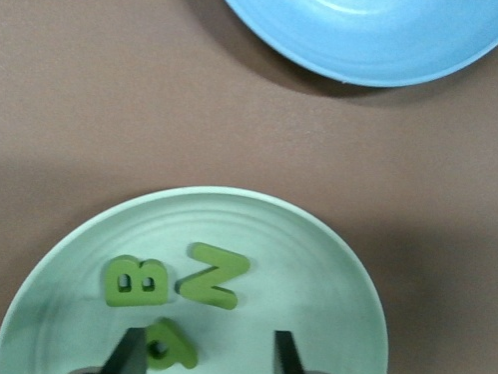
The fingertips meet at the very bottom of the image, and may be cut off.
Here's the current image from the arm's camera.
Find how much the green letter @ (198, 287) is above or below the end effector axis, per the wrist camera.
A: 0.02 m up
B: 0.02 m down
Answer: A
Tell me whether the jaws would still fall short of the green letter @ (198, 287) once pushed 0.05 m along their axis.
A: Yes
B: No
Answer: B
